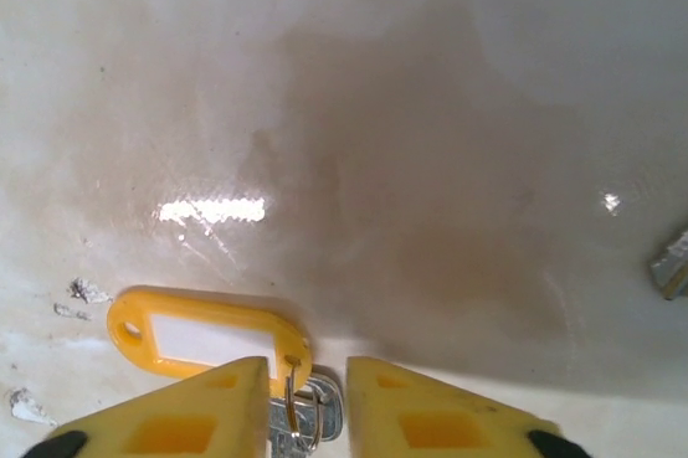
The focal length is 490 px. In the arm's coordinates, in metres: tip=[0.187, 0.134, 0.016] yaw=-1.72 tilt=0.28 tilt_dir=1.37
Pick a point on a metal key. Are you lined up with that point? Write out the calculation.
Metal key: at (302, 420)
Spot straight below the gripper: (320, 347)
Error right in the image: about -0.004 m
Error up in the image: about -0.023 m
Image right, in the arm's axes = (cos(yaw), sin(yaw)) = (cos(-1.72), sin(-1.72)) = (-0.149, -0.989)
Image up, in the arm's axes = (-sin(yaw), cos(yaw)) = (0.989, -0.149)
Move = error right * image right + error up * image up = -0.004 * (-0.149, -0.989) + (-0.023) * (0.989, -0.149) = (-0.022, 0.007) m
New position = tip + move = (0.187, 0.134) + (-0.022, 0.007) = (0.165, 0.141) m
Distance to move = sqrt((-0.022)^2 + 0.007^2) = 0.023 m
Lined up (within 0.02 m)? 0.023 >= 0.02, so no
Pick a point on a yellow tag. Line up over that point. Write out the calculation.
Yellow tag: at (206, 336)
Spot straight below the gripper: (320, 347)
Error right in the image: about -0.025 m
Error up in the image: about -0.002 m
Image right, in the arm's axes = (cos(yaw), sin(yaw)) = (cos(-1.72), sin(-1.72)) = (-0.149, -0.989)
Image up, in the arm's axes = (-sin(yaw), cos(yaw)) = (0.989, -0.149)
Move = error right * image right + error up * image up = -0.025 * (-0.149, -0.989) + (-0.002) * (0.989, -0.149) = (0.002, 0.025) m
New position = tip + move = (0.187, 0.134) + (0.002, 0.025) = (0.189, 0.159) m
Distance to move = sqrt(0.002^2 + 0.025^2) = 0.025 m
Already lined up (within 0.02 m)? 0.025 >= 0.02, so no
